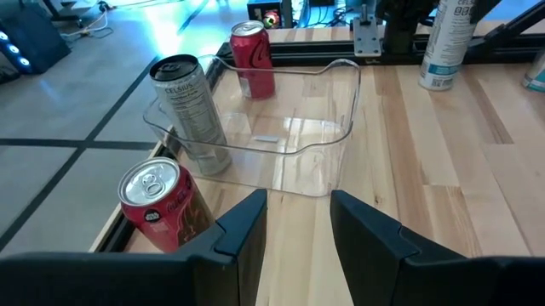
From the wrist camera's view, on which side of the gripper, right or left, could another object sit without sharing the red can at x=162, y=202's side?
right
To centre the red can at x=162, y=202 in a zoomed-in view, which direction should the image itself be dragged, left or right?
right
